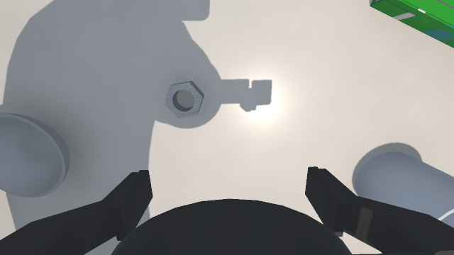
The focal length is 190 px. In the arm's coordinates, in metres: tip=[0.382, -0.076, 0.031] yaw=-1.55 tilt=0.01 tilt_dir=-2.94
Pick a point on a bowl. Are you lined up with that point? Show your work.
Bowl: at (31, 156)
Going straight down, the gripper lands at: (227, 122)
Offset right in the picture ≈ -0.219 m
Offset up in the picture ≈ -0.033 m
Picture right, in the arm's axes = (cos(yaw), sin(yaw)) = (cos(-1.55), sin(-1.55)) = (0.021, -1.000)
Picture up, in the arm's axes = (-sin(yaw), cos(yaw)) = (1.000, 0.021)
Move = offset right × picture right + offset up × picture up = -0.219 × (0.021, -1.000) + (-0.033) × (1.000, 0.021) = (-0.038, 0.218) m
Goal = tip + move = (0.382, -0.076) + (-0.038, 0.218) = (0.344, 0.142) m
Length of the move = √((-0.038)² + 0.218²) = 0.221 m
Lined up (within 0.02 m)? 0.221 ≥ 0.02, so no
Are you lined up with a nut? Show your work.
Nut: at (177, 106)
Going straight down, the gripper lands at: (227, 122)
Offset right in the picture ≈ -0.049 m
Offset up in the picture ≈ 0.021 m
Picture right, in the arm's axes = (cos(yaw), sin(yaw)) = (cos(-1.55), sin(-1.55)) = (0.021, -1.000)
Picture up, in the arm's axes = (-sin(yaw), cos(yaw)) = (1.000, 0.021)
Move = offset right × picture right + offset up × picture up = -0.049 × (0.021, -1.000) + 0.021 × (1.000, 0.021) = (0.020, 0.049) m
Goal = tip + move = (0.382, -0.076) + (0.020, 0.049) = (0.402, -0.027) m
Length of the move = √(0.020² + 0.049²) = 0.053 m
Lined up (within 0.02 m)? 0.053 ≥ 0.02, so no
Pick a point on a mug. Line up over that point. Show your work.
Mug: at (408, 185)
Going straight down, the gripper lands at: (227, 122)
Offset right in the picture ≈ 0.164 m
Offset up in the picture ≈ -0.048 m
Picture right, in the arm's axes = (cos(yaw), sin(yaw)) = (cos(-1.55), sin(-1.55)) = (0.021, -1.000)
Picture up, in the arm's axes = (-sin(yaw), cos(yaw)) = (1.000, 0.021)
Move = offset right × picture right + offset up × picture up = 0.164 × (0.021, -1.000) + (-0.048) × (1.000, 0.021) = (-0.045, -0.165) m
Goal = tip + move = (0.382, -0.076) + (-0.045, -0.165) = (0.337, -0.241) m
Length of the move = √((-0.045)² + (-0.165)²) = 0.171 m
Lined up before moving (within 0.02 m)? 0.171 ≥ 0.02, so no
